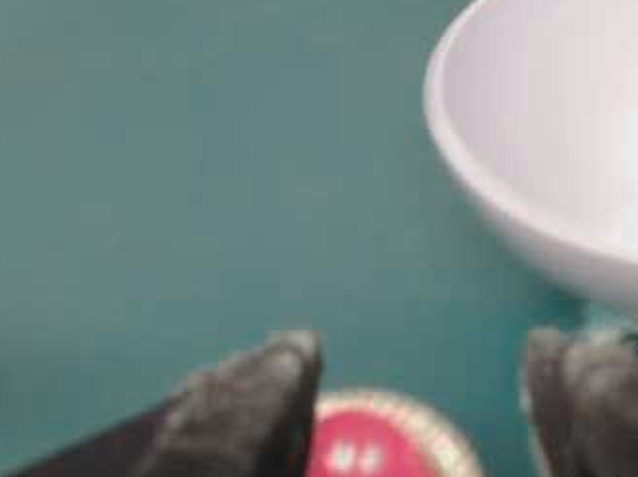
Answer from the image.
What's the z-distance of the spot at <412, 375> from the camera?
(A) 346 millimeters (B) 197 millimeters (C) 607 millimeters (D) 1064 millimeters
A

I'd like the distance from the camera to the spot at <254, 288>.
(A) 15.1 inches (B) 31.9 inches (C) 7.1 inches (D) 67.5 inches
A

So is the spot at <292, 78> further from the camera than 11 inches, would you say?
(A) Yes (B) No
A

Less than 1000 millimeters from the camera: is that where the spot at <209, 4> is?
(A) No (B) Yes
B

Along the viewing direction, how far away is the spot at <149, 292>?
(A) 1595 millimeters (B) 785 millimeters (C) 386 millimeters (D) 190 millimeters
C

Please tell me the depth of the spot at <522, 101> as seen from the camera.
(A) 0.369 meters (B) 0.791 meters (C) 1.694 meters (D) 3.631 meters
A

